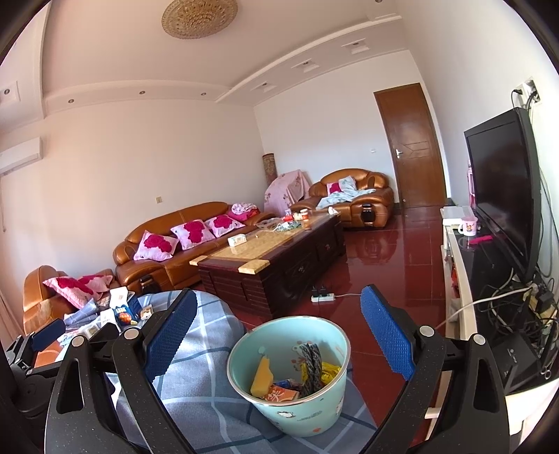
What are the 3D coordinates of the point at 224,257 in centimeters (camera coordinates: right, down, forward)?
(-38.9, 21.3, 156.7)

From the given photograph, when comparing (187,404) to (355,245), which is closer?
(187,404)

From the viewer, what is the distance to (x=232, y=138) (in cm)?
399.9

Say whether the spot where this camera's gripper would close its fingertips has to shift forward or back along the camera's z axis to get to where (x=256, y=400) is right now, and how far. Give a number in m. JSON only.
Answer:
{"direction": "forward", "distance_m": 0.104}

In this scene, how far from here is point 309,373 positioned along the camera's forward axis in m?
0.336

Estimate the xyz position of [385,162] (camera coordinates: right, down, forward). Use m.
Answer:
(1.868, -1.138, 3.245)

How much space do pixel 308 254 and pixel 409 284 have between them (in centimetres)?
81.5

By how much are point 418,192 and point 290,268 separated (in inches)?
116.71

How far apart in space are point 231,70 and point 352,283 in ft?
11.803

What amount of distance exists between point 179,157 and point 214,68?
159.5cm

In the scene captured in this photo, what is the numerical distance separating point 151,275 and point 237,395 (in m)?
1.951

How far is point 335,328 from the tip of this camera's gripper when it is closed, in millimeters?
293

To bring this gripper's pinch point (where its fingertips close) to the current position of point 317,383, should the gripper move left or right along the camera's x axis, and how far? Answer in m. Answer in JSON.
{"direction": "right", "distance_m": 0.073}

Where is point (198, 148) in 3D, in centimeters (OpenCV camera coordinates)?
(-135.9, -140.2, 341.8)

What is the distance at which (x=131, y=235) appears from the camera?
7.610ft

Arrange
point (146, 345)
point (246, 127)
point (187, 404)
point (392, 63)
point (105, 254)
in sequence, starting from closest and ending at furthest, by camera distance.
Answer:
point (146, 345)
point (187, 404)
point (105, 254)
point (392, 63)
point (246, 127)

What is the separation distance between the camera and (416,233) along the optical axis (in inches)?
83.79

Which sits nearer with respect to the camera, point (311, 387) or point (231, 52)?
point (311, 387)

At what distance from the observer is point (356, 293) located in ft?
4.677

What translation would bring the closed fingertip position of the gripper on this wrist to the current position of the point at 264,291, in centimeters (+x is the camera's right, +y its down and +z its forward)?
(-7.2, 33.4, 113.1)

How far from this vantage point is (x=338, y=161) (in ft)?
12.231

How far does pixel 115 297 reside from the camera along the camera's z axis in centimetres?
48.2

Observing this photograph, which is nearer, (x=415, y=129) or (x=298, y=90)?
(x=415, y=129)

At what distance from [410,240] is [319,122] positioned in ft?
9.289

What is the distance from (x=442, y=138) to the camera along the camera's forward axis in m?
2.430

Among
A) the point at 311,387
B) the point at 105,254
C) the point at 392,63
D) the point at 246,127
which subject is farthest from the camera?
the point at 246,127

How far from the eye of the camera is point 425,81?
2.236 m
